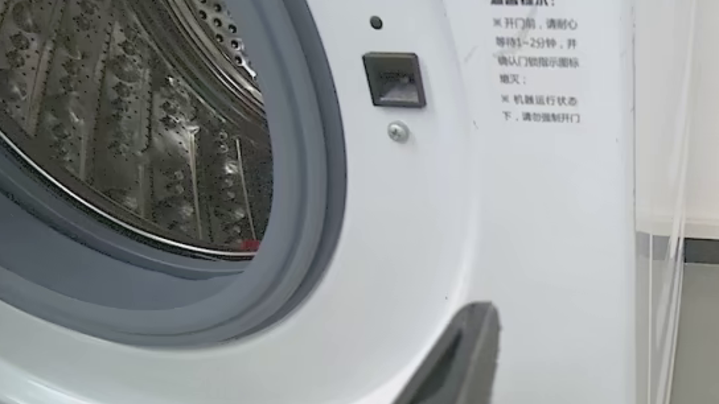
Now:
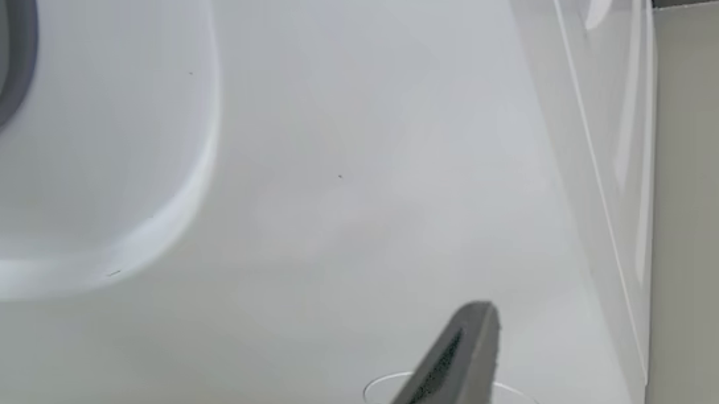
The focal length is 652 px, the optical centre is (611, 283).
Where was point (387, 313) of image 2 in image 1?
out of view
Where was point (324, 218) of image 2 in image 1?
out of view
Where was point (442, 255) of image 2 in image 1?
out of view
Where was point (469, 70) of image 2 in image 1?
[596, 383]
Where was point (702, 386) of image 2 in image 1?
out of view
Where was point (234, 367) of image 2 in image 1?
out of view
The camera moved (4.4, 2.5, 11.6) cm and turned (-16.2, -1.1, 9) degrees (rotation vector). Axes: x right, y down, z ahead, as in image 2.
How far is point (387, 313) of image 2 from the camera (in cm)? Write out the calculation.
Same point in image 1: out of view, so can't triangulate
Depth ≈ 32.4 cm
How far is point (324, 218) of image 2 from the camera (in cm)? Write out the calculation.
Same point in image 1: out of view, so can't triangulate
Depth ≈ 26.6 cm
